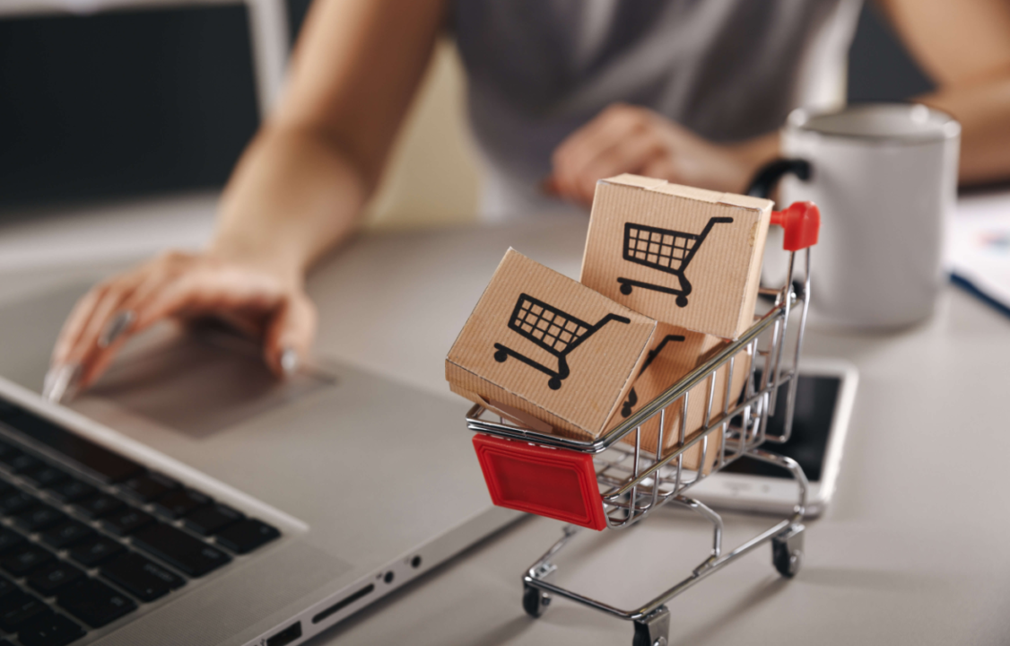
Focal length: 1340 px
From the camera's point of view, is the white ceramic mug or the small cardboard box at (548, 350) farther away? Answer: The white ceramic mug, it's more distant.
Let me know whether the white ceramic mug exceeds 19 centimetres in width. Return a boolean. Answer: False
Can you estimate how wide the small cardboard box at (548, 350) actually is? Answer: My estimate is 4.4 centimetres.
